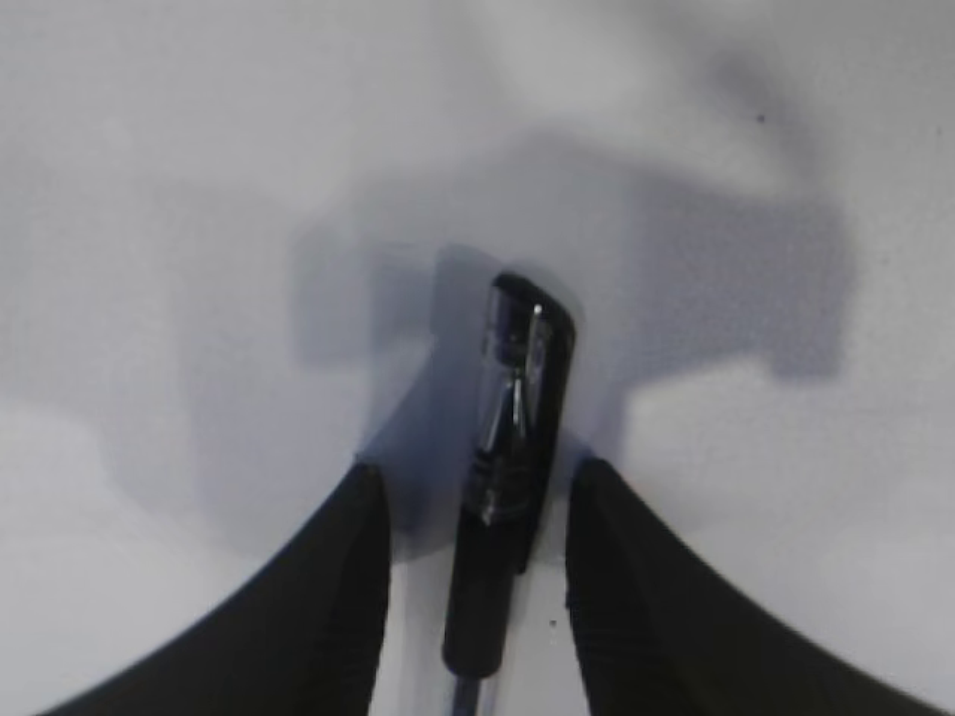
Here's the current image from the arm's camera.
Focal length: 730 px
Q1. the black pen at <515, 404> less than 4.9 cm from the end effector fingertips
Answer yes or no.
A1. yes

